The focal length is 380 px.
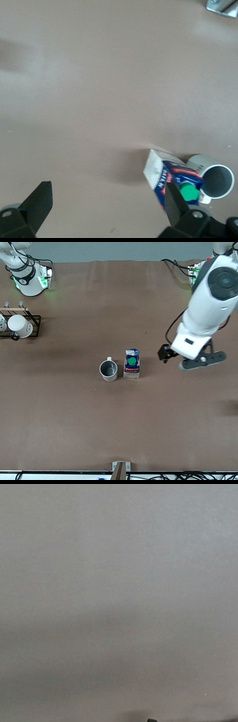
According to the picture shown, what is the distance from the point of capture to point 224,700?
0.628 meters

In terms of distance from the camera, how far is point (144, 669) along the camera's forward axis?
0.637 metres

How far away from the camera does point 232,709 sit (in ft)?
2.062

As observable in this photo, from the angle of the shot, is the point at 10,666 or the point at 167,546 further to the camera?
the point at 10,666

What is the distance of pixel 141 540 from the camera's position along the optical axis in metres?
0.610

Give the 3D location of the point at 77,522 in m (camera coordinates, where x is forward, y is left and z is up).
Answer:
(0.619, 0.065, 0.128)

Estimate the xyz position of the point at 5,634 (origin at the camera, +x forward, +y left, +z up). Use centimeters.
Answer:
(65.7, 18.7, -5.3)

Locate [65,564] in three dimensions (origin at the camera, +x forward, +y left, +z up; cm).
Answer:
(63.0, 8.5, 6.3)

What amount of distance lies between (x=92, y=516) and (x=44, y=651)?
23.6cm

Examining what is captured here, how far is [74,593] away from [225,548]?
25.6cm

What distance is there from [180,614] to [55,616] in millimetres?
206

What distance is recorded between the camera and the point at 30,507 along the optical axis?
2.049 ft

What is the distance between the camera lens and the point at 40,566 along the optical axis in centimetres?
63.5

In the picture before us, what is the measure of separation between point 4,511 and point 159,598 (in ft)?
0.935

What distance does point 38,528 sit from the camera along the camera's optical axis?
2.059 feet

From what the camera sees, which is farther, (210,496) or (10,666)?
(10,666)

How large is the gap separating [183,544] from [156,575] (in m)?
0.066

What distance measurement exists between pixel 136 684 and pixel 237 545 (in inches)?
11.21

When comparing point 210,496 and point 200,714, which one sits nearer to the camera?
point 210,496

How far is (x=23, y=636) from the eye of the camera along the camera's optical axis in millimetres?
654

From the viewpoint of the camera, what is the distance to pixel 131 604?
0.625 metres
